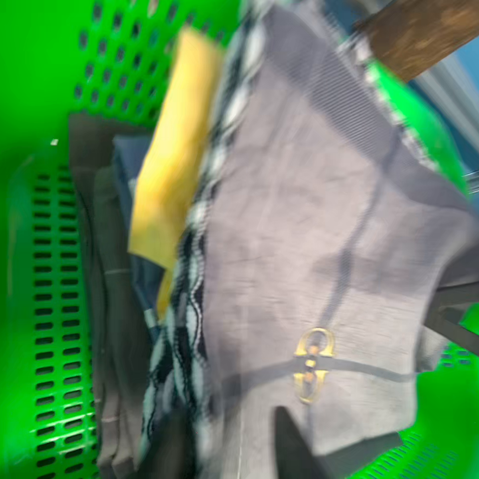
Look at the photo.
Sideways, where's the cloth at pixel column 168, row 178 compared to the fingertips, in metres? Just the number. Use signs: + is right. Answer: -0.027
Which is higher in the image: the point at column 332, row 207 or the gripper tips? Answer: the point at column 332, row 207
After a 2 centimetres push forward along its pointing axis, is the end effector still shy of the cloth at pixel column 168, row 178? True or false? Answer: true
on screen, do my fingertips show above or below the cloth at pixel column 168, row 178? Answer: below
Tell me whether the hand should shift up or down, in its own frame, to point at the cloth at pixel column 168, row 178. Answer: up
